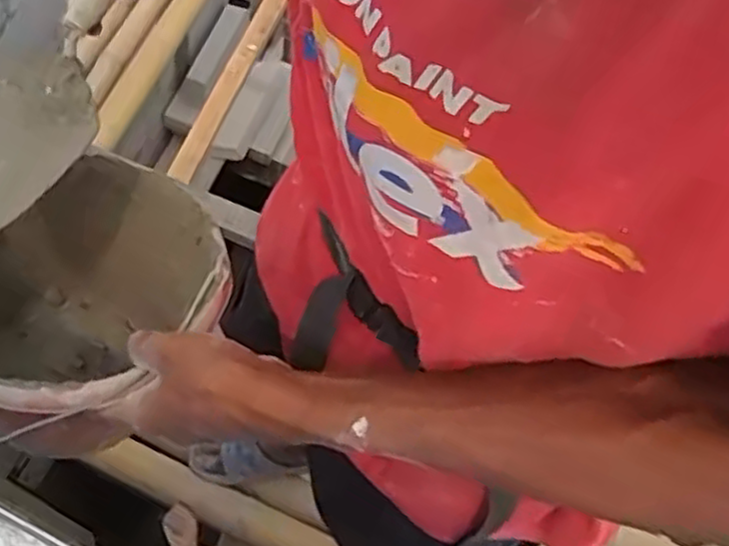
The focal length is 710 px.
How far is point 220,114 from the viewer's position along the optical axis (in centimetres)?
159.9

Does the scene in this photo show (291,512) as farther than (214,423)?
Yes

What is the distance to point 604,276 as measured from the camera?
0.254 meters

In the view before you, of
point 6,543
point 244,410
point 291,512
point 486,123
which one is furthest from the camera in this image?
point 291,512

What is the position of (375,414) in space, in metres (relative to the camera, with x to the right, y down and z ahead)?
(0.003, 0.068, 0.361)

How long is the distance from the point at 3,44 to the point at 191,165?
0.620 m

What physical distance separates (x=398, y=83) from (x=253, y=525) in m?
1.077

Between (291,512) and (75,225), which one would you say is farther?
(291,512)

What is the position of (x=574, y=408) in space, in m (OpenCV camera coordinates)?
(0.085, 0.057, 0.333)

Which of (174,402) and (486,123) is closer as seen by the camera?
(486,123)

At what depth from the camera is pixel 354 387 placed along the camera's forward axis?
36.9 cm

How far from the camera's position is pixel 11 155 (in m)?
0.448

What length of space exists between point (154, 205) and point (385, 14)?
16.47 inches

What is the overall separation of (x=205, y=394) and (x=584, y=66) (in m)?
0.271

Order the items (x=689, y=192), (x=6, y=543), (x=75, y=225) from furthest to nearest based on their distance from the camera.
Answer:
(x=75, y=225)
(x=6, y=543)
(x=689, y=192)

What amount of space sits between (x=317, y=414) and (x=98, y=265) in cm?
33.0

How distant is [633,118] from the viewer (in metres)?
0.181

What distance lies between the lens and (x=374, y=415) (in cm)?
36.1

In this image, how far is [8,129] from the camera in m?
0.451

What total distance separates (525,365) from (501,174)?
15.1 centimetres

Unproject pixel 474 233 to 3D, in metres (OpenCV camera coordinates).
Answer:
(0.035, -0.014, 0.255)

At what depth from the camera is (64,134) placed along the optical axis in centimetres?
46.2

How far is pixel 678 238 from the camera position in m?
0.210
